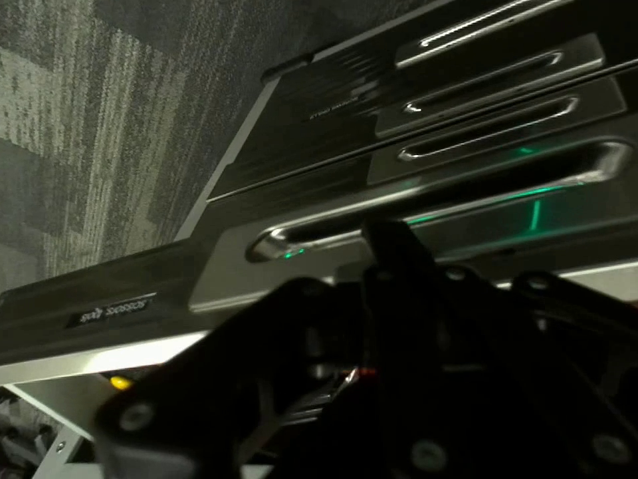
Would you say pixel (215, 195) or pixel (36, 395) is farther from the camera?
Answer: pixel (215, 195)
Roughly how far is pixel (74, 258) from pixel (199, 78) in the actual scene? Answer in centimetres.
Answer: 91.7
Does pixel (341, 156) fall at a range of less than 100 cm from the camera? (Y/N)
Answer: Y
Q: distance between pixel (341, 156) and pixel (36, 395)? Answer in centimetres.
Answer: 34.1
